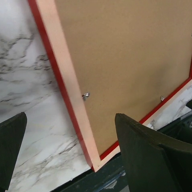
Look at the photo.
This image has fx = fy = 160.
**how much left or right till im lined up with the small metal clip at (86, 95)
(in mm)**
Right: 17 mm.

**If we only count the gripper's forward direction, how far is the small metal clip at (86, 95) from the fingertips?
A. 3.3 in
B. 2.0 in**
B. 2.0 in

